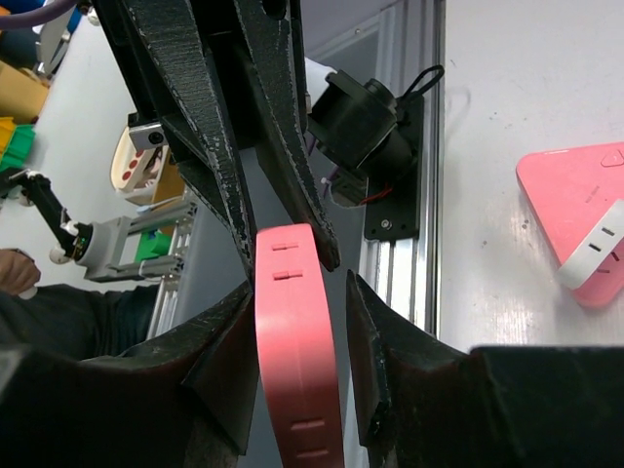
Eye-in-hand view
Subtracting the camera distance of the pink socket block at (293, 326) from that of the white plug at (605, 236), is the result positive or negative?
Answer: Positive.
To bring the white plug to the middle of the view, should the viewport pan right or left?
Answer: Right.
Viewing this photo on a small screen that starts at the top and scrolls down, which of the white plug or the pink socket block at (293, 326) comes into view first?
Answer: The white plug.
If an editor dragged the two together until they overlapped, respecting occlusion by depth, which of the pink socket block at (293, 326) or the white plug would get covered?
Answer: The white plug.
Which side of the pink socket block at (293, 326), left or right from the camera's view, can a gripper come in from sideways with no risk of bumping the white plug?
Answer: Left.
